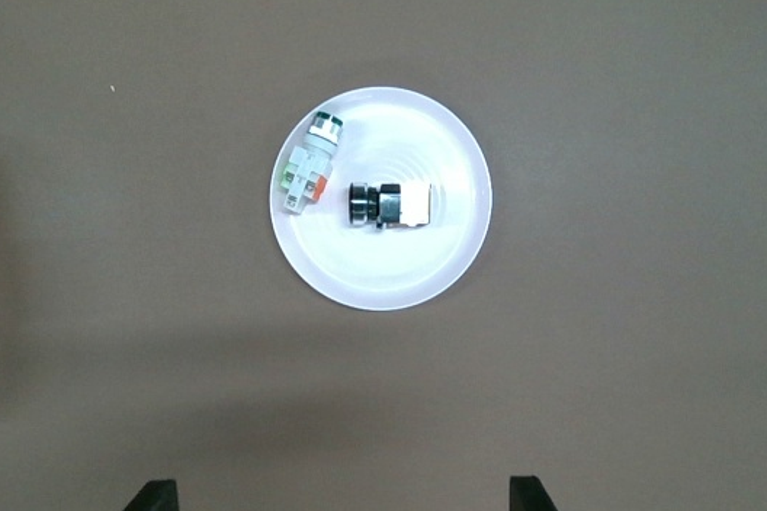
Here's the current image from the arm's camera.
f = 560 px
Depth aside, aligning with the plate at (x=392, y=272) needs a move of 2.4 cm to the right and 3.2 cm up.
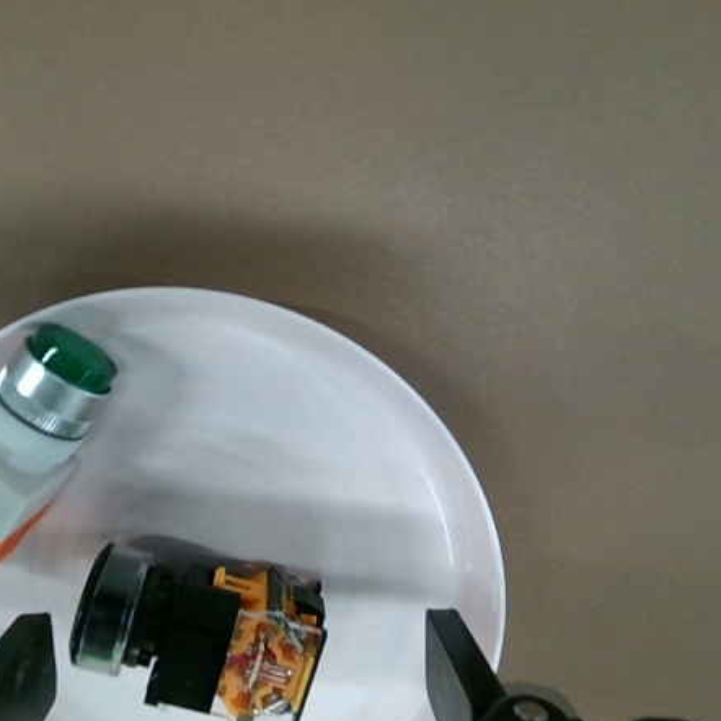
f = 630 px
Depth aside, aligning with the pink plate at (x=410, y=472) needs a move of 4.8 cm to the right and 3.4 cm up.
